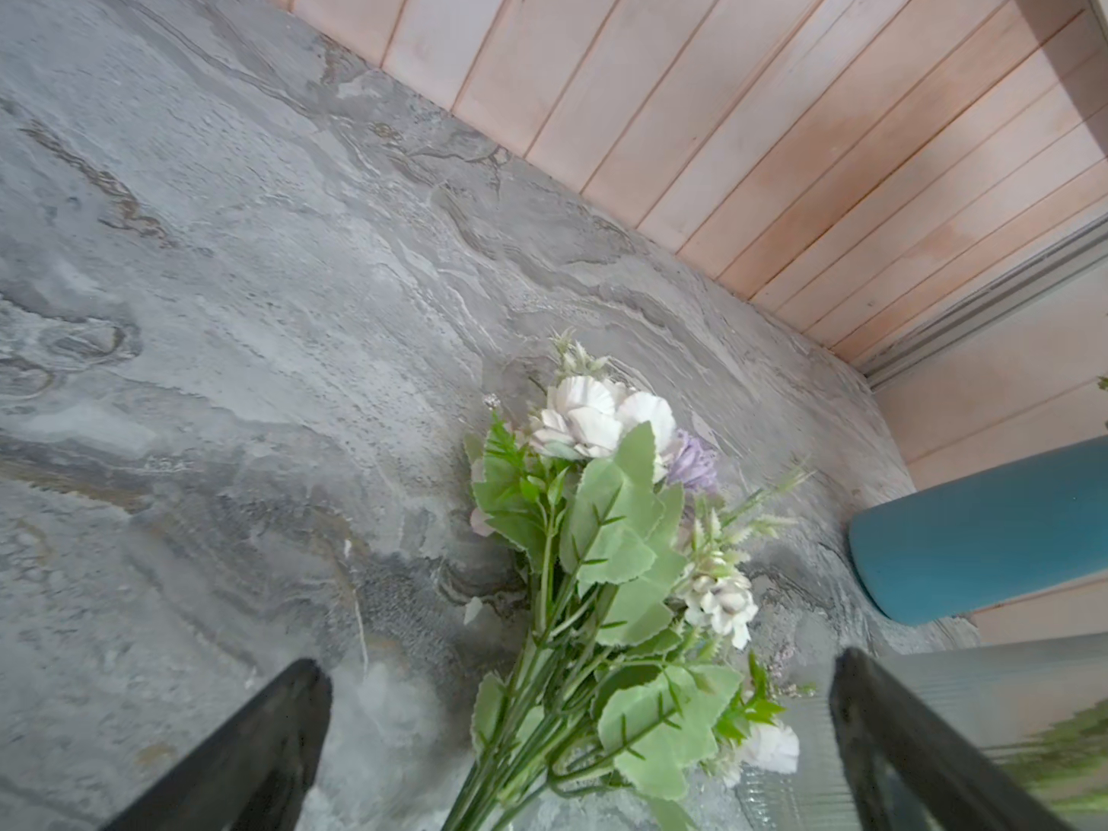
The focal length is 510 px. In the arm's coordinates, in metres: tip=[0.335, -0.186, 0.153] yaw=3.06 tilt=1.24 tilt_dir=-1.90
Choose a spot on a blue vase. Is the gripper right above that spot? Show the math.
Blue vase: at (1070, 512)
Spot straight below the gripper: (342, 767)
Offset right in the image ≈ 0.418 m
Offset up in the image ≈ 0.145 m
Image right, in the arm's axes = (cos(yaw), sin(yaw)) = (cos(3.06), sin(3.06)) = (-0.997, 0.082)
Image up, in the arm's axes = (-sin(yaw), cos(yaw)) = (-0.082, -0.997)
Move = offset right × image right + offset up × image up = 0.418 × (-0.997, 0.082) + 0.145 × (-0.082, -0.997) = (-0.429, -0.110) m
Target = tip + move = (0.335, -0.186) + (-0.429, -0.110) = (-0.094, -0.296) m
Distance to move = √((-0.429)² + (-0.110)²) = 0.443 m
Lined up (within 0.02 m)? 0.443 ≥ 0.02, so no
